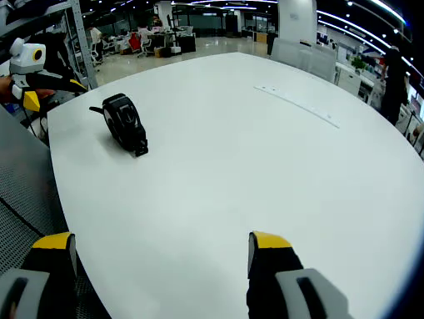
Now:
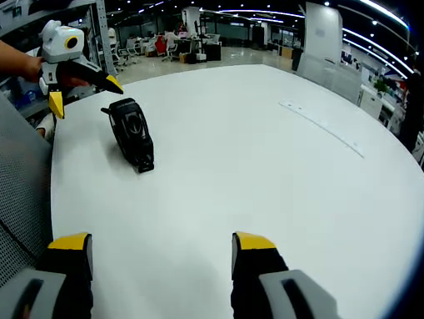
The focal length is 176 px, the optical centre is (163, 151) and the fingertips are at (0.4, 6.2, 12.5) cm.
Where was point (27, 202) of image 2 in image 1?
[35, 202]
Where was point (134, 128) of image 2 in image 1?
[128, 118]
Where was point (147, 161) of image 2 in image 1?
[142, 146]
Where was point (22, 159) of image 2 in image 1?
[24, 161]
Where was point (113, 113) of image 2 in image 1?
[108, 108]
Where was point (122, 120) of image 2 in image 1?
[117, 112]
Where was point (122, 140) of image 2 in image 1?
[117, 130]
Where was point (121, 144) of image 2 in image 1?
[116, 134]
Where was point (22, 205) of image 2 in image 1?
[30, 205]
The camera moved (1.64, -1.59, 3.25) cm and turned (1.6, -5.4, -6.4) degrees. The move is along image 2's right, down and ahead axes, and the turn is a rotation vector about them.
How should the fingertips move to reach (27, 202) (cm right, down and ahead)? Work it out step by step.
Match in image 1: (35, 202)
Lens distortion: too large to triangulate
Estimated depth ≈ 18.7 cm
Right of the camera ≈ -19.2 cm
Down from the camera ≈ 7.2 cm
From the fingertips = (right, down, depth) - fingertips = (-19.2, 7.2, 18.7) - (0.4, 6.2, 12.5) = (-19.6, 1.0, 6.2) cm
Between the fingers? no
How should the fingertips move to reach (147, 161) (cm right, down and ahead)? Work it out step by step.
Match in image 1: (142, 146)
Lens distortion: too large to triangulate
Estimated depth ≈ 25.3 cm
Right of the camera = (x - centre x) · depth / focal length = (147 - 163) · 25.3 / 176 = -2.3 cm
Down from the camera = (y - centre y) · depth / focal length = (161 - 151) · 25.3 / 176 = 1.4 cm
From the fingertips = (right, down, depth) - fingertips = (-2.3, 1.4, 25.3) - (0.4, 6.2, 12.5) = (-2.7, -4.8, 12.8) cm
Between the fingers? no
